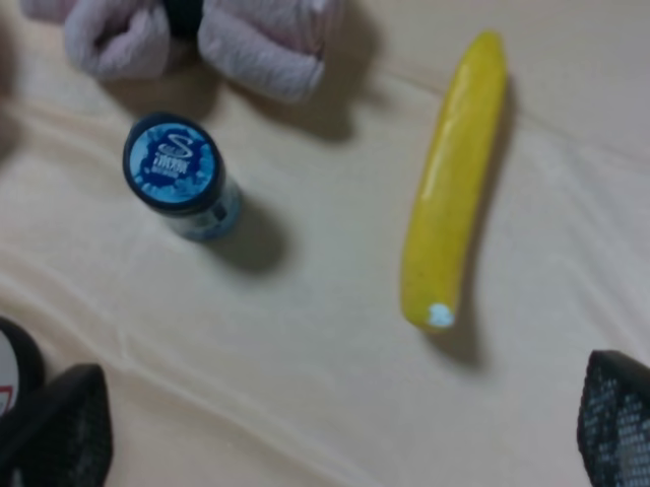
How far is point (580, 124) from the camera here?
40.2 cm

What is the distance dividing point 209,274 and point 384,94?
0.537 feet

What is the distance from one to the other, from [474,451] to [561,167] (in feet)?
0.609

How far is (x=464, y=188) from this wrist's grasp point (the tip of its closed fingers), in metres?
0.254

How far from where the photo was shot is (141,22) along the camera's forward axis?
0.341 meters

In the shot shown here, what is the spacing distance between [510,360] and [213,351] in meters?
0.178

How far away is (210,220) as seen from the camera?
0.346 metres

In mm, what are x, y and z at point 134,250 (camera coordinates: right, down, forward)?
(-117, 1, 382)

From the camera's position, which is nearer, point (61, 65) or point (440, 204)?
point (440, 204)

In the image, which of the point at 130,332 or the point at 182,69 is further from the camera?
the point at 182,69

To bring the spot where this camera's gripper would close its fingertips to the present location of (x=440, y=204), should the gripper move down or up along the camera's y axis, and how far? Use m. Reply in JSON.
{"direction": "up", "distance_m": 0.055}

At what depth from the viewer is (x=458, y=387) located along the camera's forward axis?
36.6cm

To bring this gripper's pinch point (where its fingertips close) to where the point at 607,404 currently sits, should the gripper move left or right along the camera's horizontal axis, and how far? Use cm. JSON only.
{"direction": "right", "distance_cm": 4.9}

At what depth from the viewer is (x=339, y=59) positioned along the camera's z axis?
1.345 feet

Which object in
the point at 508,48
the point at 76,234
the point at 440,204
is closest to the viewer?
the point at 440,204

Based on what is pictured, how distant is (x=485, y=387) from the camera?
36.6cm

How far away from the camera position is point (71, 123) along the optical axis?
399 millimetres

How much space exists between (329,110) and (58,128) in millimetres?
175

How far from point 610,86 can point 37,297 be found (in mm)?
390

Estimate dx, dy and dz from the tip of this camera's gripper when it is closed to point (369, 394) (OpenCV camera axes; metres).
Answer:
(0.023, 0.056, 0.245)

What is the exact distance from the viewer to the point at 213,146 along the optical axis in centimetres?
31.0

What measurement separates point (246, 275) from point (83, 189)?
11.8 centimetres

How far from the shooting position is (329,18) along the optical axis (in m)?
0.344

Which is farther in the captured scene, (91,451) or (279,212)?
(279,212)

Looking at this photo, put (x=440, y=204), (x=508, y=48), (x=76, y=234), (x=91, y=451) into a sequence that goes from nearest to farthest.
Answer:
1. (x=91, y=451)
2. (x=440, y=204)
3. (x=76, y=234)
4. (x=508, y=48)

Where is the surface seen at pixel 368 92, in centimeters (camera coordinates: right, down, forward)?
(3.0, -10.2, 40.5)

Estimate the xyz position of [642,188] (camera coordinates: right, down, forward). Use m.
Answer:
(0.204, -0.038, 0.394)
